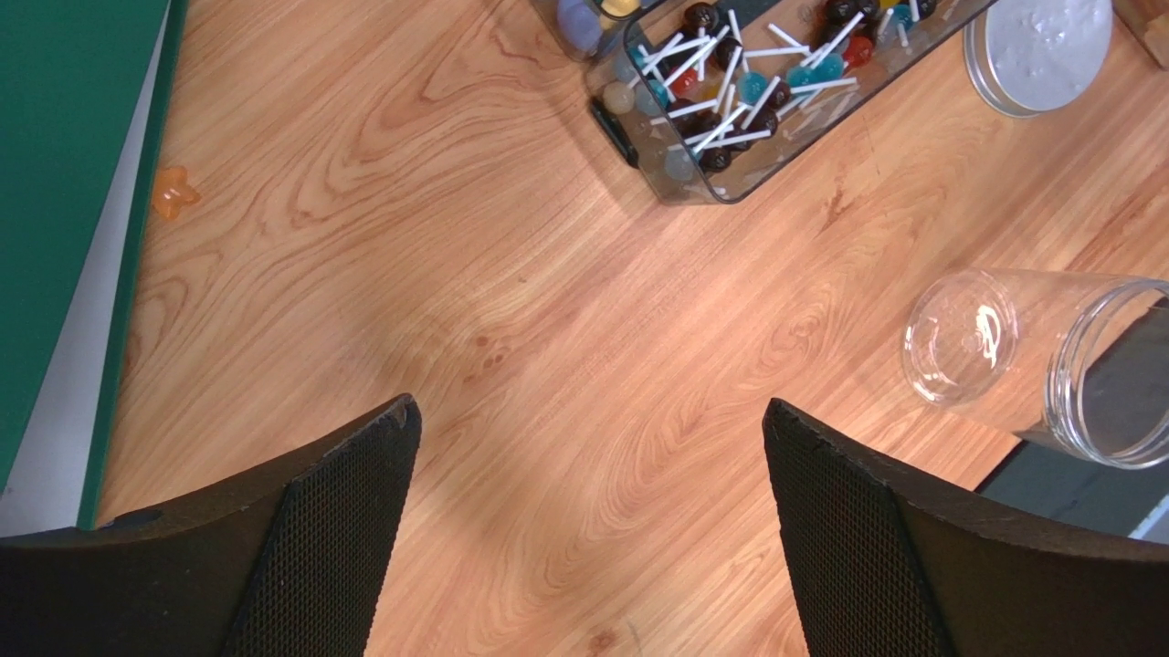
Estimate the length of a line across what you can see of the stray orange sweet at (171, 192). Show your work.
Physical size ≈ 1.7 cm
Opposite edges: (159, 169), (181, 209)
Apparent size = √((181 - 159)² + (209 - 169)²) = 46 px
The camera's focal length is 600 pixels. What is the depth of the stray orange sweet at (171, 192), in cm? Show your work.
Distance = focal length × physical size / apparent size = 600 × 1.7 / 46 = 22.2 cm
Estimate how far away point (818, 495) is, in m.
0.112
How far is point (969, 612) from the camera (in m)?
0.068
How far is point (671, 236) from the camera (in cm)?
29.2
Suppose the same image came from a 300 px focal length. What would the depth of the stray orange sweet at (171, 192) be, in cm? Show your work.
Distance = focal length × physical size / apparent size = 300 × 1.7 / 46 = 11.1 cm
